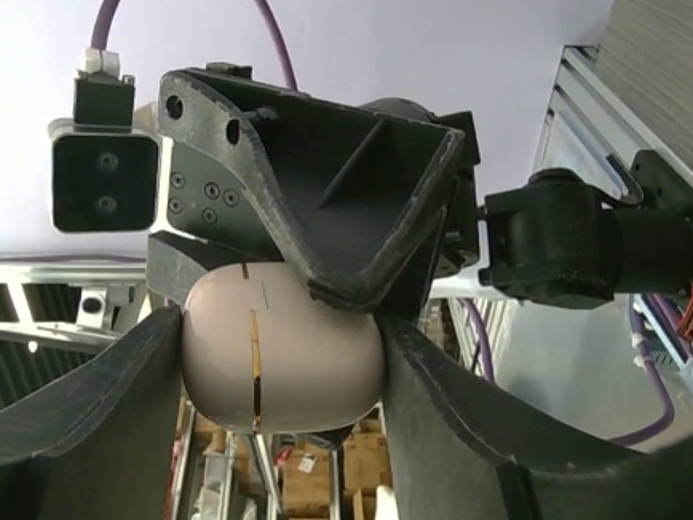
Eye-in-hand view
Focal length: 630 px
Input: Determine whether the spot at pixel (310, 504) or the spot at pixel (550, 3) is closer to the camera.
Output: the spot at pixel (550, 3)
Input: Determine whether the spot at pixel (457, 393) or the spot at pixel (393, 147) is closer to the camera.
Output: the spot at pixel (457, 393)
Input: Determine whether the spot at pixel (200, 500) or the spot at pixel (663, 69) is closer to the camera.
Output: the spot at pixel (663, 69)
Input: Distance between the spot at pixel (457, 393) and the spot at pixel (393, 147) please
Output: 10.7 cm
Input: What depth does the camera see the spot at pixel (61, 160) at?
Output: 22.4 cm
